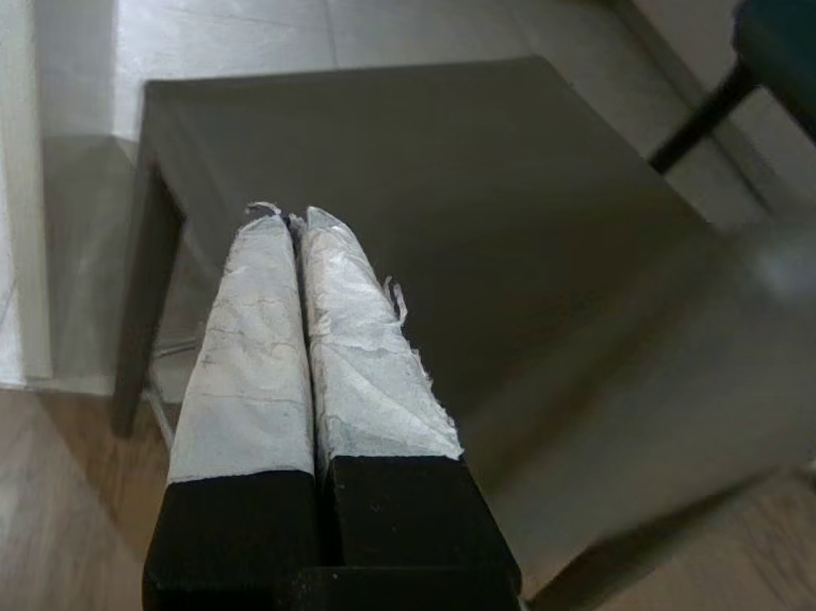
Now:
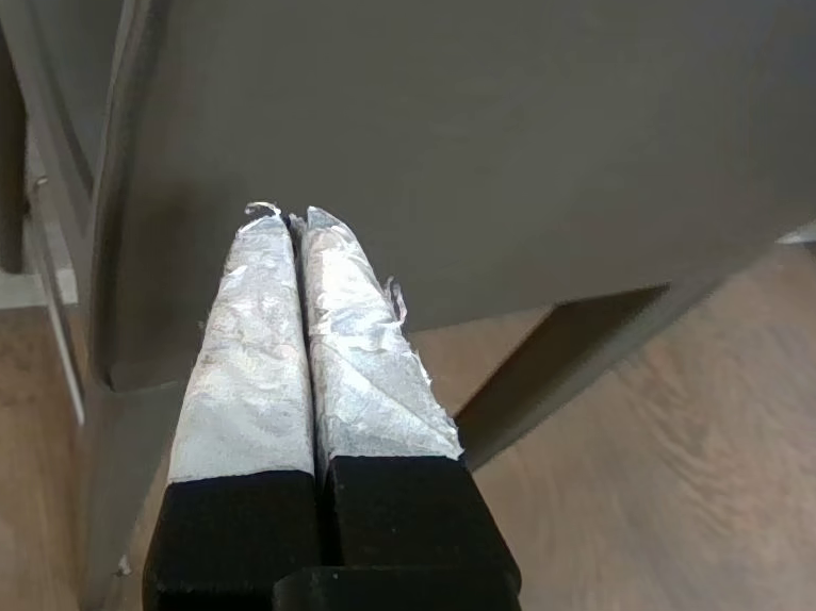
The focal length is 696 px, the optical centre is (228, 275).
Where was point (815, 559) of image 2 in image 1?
out of view
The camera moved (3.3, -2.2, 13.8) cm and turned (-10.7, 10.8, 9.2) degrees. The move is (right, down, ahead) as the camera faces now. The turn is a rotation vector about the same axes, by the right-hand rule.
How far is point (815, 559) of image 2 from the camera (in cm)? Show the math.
Same point in image 1: out of view, so can't triangulate
Depth by eye ≈ 91.8 cm
